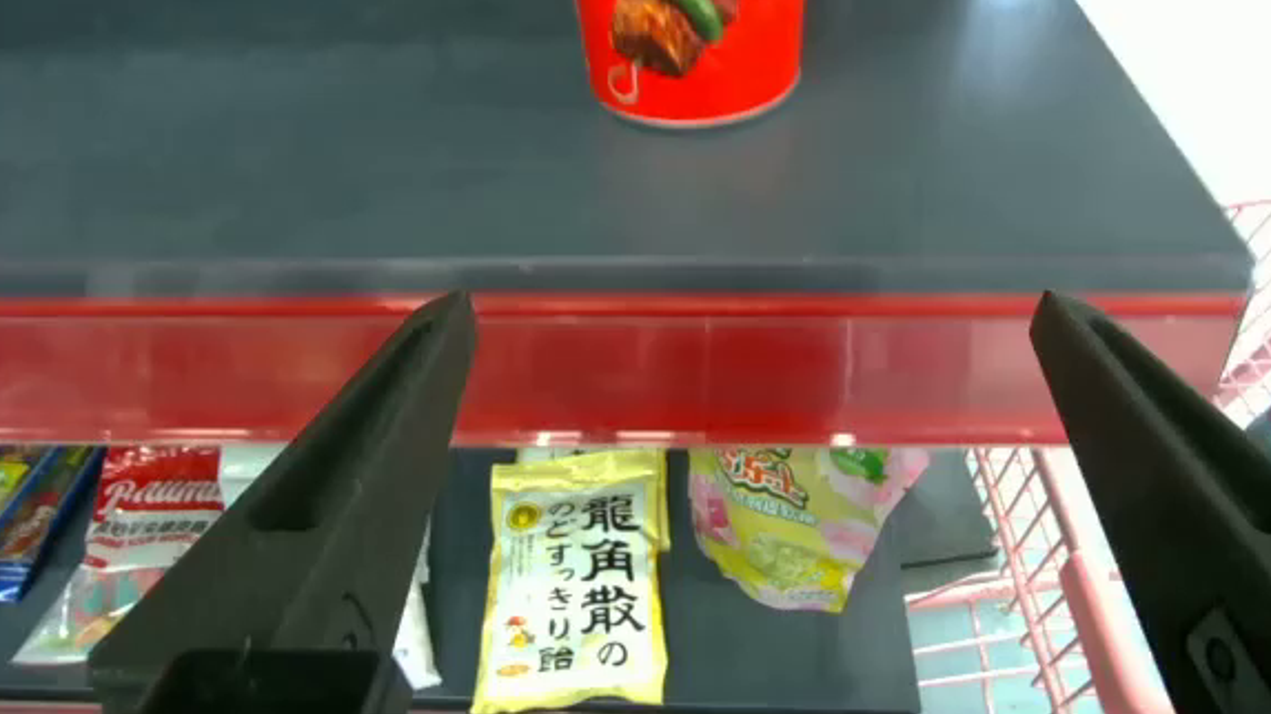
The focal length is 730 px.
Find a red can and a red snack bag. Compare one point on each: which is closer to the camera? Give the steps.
Red can: pixel (688, 5), depth ~ 17.6 cm
Red snack bag: pixel (156, 497), depth ~ 54.8 cm
Compare the depths: 17.6 < 54.8
Closer to the camera: red can
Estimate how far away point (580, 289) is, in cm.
15.8
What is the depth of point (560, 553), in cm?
51.7
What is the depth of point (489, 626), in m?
0.493
